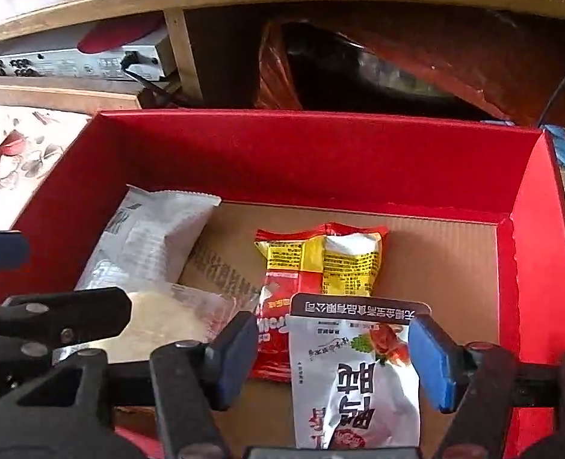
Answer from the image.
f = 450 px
Could you work out the distance between the silver pouch at [358, 391] and pixel [224, 301]? About 0.07 metres
Depth reading at the red-and-yellow packet at [316, 277]? About 0.22 metres
What's the distance from my viewpoint to the silver pouch at [358, 391]? About 0.19 metres
What's the depth of pixel [540, 251] in this frame? About 0.19 metres
Quick check: how far is pixel [430, 29] from the red-and-yellow packet at [316, 277]? About 0.24 metres
From where the camera stands, is pixel [90, 266] or pixel [430, 29] closer? Pixel [90, 266]
Which of pixel [533, 271] and pixel [441, 168] is at the front, depth-wise? Pixel [533, 271]
In three-dimensional space, how far apart are pixel [540, 251] and pixel [463, 209]? About 0.07 metres
